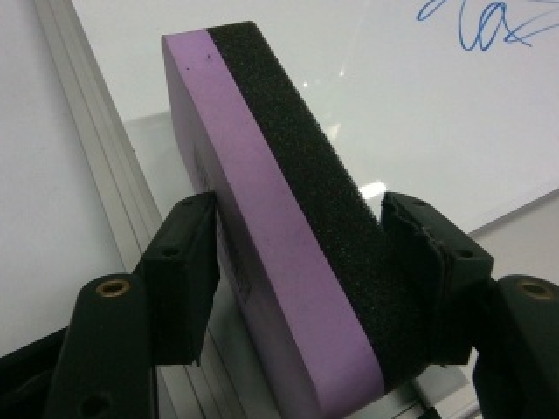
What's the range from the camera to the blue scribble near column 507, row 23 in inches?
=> 8.9
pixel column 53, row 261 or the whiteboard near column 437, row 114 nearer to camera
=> pixel column 53, row 261
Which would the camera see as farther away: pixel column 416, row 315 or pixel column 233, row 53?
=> pixel column 233, row 53
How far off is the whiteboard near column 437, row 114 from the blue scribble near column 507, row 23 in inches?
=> 3.8
